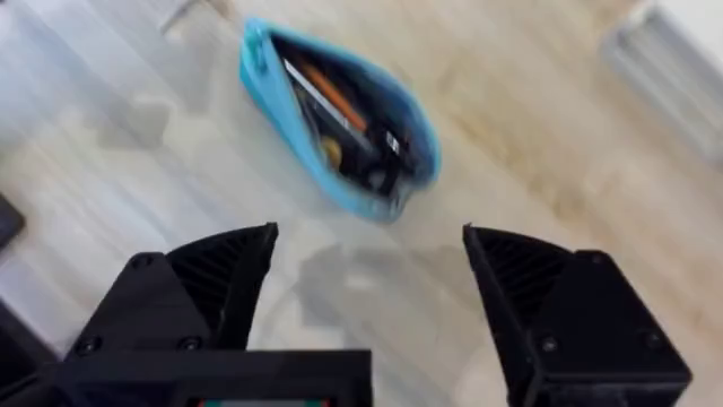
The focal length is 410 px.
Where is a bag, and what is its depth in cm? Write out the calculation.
Position in the image: (373, 195)
Edges: (246, 22), (414, 190)
Apparent size = √((414 - 246)² + (190 - 22)²) = 238 px
Actual size ≈ 21.0 cm
Distance = focal length × actual size / apparent size = 410 × 21.0 / 238 = 36.2 cm
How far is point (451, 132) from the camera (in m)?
0.440
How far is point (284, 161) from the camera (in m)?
0.431
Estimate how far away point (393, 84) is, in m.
0.339
